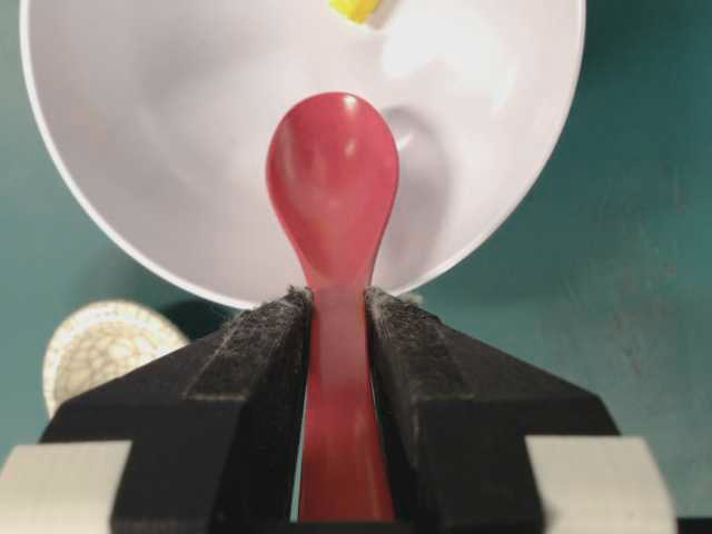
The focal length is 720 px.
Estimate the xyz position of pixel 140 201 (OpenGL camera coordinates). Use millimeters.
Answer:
(-64, 23, -220)

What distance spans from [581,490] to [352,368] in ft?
0.270

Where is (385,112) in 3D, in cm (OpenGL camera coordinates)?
(1.1, 5.6, -24.5)

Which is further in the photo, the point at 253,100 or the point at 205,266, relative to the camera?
the point at 253,100

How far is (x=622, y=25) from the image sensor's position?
0.789 ft

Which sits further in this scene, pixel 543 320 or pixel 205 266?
pixel 543 320

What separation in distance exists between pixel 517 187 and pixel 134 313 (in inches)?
5.65

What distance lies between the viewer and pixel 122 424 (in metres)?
0.082

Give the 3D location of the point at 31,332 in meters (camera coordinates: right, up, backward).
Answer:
(-0.131, -0.022, -0.297)

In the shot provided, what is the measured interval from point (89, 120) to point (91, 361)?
0.320 ft

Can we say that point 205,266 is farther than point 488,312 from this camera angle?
No

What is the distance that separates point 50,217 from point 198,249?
9.9 centimetres

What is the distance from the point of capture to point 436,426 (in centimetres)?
8.3

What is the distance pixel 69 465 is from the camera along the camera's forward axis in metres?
0.075

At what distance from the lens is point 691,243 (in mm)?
249

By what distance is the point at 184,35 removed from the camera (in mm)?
241

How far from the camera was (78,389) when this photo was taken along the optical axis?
0.276 meters

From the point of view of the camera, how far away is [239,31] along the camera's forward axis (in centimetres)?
24.7

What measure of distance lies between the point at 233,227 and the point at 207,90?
52 mm

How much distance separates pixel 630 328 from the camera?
0.844ft

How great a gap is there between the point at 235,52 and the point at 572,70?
0.119 meters
